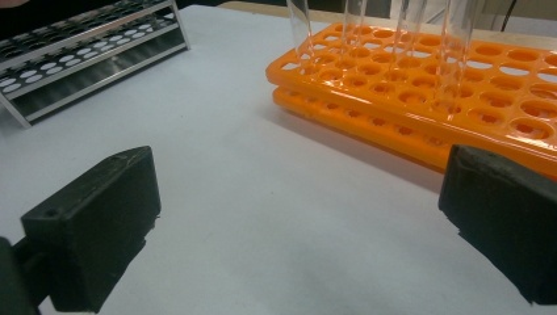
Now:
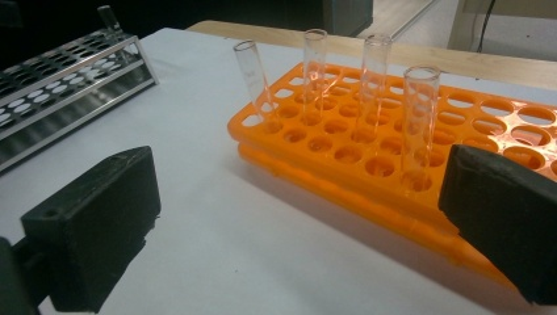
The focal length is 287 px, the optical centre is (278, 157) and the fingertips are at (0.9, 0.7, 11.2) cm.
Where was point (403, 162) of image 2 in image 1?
[435, 93]
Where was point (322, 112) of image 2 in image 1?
[357, 59]
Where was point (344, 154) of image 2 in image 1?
[378, 89]
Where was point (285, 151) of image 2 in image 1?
[322, 88]
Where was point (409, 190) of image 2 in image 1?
[440, 113]
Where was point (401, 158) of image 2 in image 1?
[433, 90]
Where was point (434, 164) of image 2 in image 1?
[464, 95]
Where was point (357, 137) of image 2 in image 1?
[391, 77]
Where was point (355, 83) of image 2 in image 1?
[387, 39]
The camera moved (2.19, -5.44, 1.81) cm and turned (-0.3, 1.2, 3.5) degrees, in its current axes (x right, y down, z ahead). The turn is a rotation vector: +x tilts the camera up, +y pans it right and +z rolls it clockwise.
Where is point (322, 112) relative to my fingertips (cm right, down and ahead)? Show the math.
Match in image 1: (357, 59)
Lens distortion: small
Without the rotation = (357, 59) rotated by (0.3, -1.2, -3.5) degrees = (345, 53)
Parallax in y = 53 - 112 = -59 px
Pixels from centre = 53 - 157 = -104 px
Depth = (focal length * move down - pixels from centre * move ahead) / parallax = (287 * (-5.44) - (-104) * 1.81) / (-59) = (-1561.28 - (-188.24)) / (-59) = -1373.04 / (-59) = 23.3 cm
Right of the camera = (x - centre x) * depth / focal length = (322 - 278) * 23.3 / 287 = 3.6 cm
Down from the camera = (y - centre y) * depth / focal length = (112 - 157) * 23.3 / 287 = -3.7 cm
Offset = (right, down, depth) - fingertips = (3.6, -3.7, 23.3) - (0.9, 0.7, 11.2) = (2.7, -4.4, 12.1) cm
Between the fingers? no
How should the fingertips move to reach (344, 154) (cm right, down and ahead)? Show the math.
Match in image 1: (378, 89)
Lens distortion: small
Without the rotation = (378, 89) rotated by (0.3, -1.2, -3.5) degrees = (367, 82)
Parallax in y = 82 - 154 = -72 px
Pixels from centre = 82 - 157 = -75 px
Depth = (focal length * move down - pixels from centre * move ahead) / parallax = (287 * (-5.44) - (-75) * 1.81) / (-72) = (-1561.28 - (-135.75)) / (-72) = -1425.53 / (-72) = 19.8 cm
Right of the camera = (x - centre x) * depth / focal length = (344 - 278) * 19.8 / 287 = 4.6 cm
Down from the camera = (y - centre y) * depth / focal length = (154 - 157) * 19.8 / 287 = -0.2 cm
Offset = (right, down, depth) - fingertips = (4.6, -0.2, 19.8) - (0.9, 0.7, 11.2) = (3.7, -0.9, 8.6) cm
Between the fingers? no
